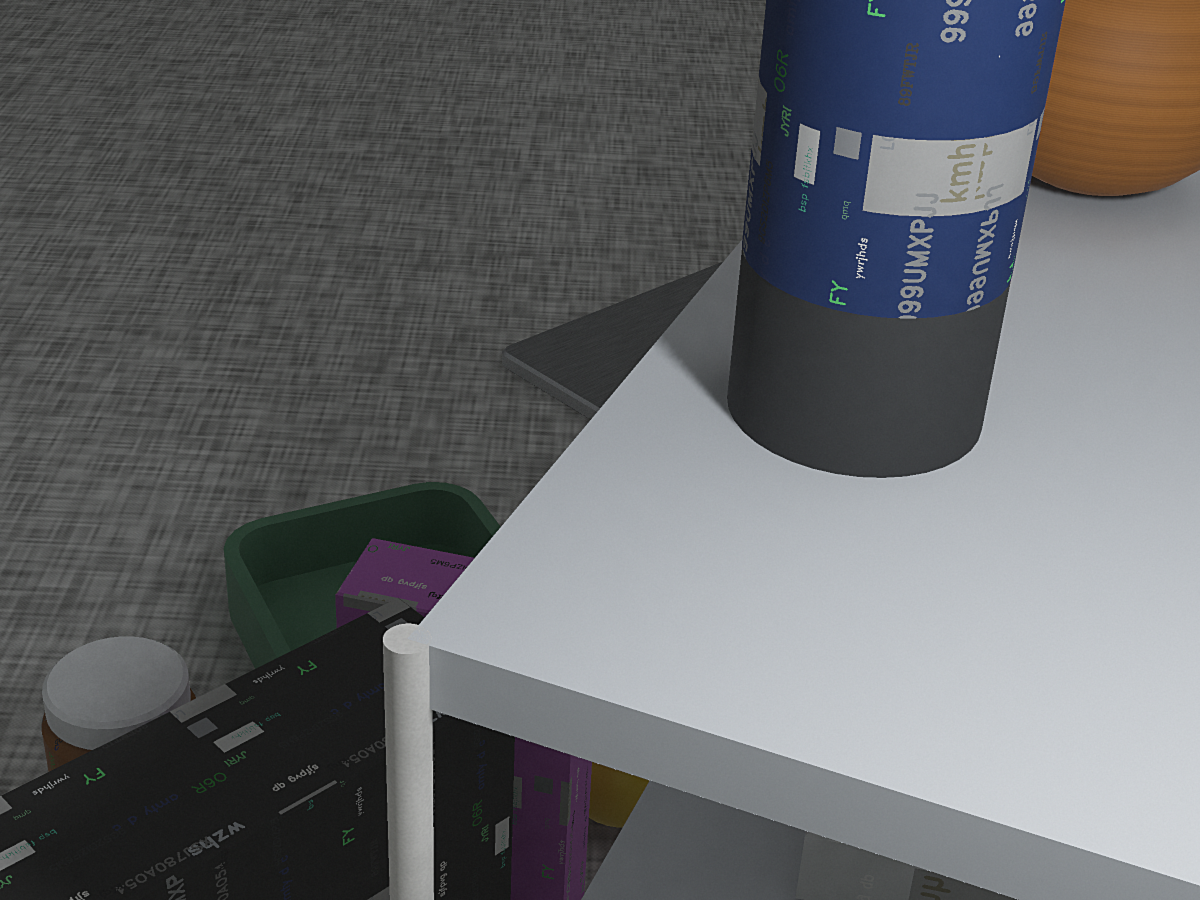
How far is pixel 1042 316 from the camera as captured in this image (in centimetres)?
45.2

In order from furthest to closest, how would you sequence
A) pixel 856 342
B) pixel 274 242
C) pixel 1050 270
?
1. pixel 274 242
2. pixel 1050 270
3. pixel 856 342

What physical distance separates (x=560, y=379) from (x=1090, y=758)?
2.616 ft

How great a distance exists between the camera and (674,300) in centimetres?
118.9

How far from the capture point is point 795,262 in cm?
36.3

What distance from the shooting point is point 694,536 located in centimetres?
36.0

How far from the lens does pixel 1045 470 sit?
0.388 metres

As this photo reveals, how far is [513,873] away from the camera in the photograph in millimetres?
662

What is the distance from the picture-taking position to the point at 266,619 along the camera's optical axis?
0.829 metres

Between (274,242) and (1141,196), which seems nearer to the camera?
(1141,196)

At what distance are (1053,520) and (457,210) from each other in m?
0.996

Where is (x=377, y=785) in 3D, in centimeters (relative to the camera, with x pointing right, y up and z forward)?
(-6.6, -10.0, 51.4)

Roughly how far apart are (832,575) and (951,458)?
5.4cm

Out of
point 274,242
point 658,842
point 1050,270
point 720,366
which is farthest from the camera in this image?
point 274,242

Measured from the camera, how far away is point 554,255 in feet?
4.157

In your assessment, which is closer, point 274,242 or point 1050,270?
point 1050,270

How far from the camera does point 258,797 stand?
1.622 ft

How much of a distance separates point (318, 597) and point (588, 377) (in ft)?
0.873

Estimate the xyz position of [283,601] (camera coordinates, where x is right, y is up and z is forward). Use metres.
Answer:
(-0.165, -0.079, 0.900)

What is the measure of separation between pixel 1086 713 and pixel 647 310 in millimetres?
871

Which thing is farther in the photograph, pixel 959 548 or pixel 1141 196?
pixel 1141 196

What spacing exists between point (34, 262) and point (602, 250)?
15.99 inches

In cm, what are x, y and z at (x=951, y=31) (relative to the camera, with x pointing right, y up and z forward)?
(6.7, 8.0, 32.8)
